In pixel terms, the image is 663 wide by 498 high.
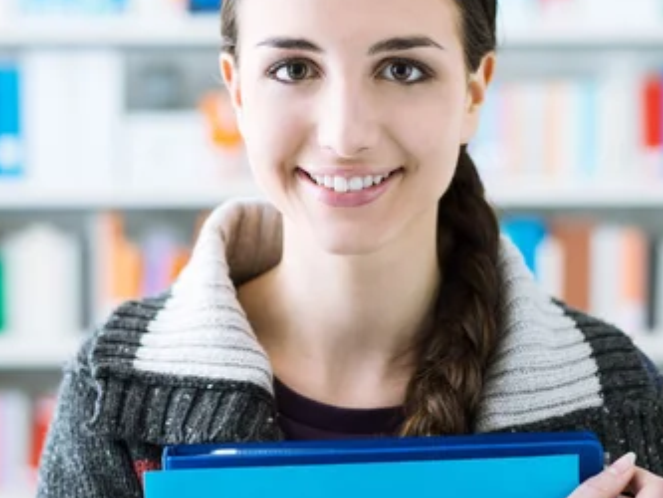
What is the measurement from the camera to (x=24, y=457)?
3324 millimetres

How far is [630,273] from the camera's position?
131 inches

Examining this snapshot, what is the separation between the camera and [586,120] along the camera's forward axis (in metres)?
3.29

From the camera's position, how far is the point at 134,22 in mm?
3227

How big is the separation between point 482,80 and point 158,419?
445 millimetres

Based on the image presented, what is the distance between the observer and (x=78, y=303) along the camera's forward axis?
337cm

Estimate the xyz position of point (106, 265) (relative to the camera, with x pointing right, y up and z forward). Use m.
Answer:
(-0.57, -0.04, 3.28)

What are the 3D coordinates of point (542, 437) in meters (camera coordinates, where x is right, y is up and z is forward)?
(0.16, -0.15, 1.01)

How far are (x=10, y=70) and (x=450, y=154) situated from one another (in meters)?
2.28

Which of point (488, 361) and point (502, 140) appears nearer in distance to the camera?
point (488, 361)

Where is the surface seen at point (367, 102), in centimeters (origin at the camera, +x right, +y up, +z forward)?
(3, 12, 110)

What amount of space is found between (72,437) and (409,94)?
438 millimetres

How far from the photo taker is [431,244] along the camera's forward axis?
127 centimetres

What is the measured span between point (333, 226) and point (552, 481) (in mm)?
299

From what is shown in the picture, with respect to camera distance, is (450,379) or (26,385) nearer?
(450,379)

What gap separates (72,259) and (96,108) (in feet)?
1.30

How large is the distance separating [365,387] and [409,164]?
245 mm

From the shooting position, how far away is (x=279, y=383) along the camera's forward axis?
126 cm

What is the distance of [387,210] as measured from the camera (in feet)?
3.74

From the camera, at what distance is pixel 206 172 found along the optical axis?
3274 mm

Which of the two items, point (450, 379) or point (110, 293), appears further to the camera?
point (110, 293)
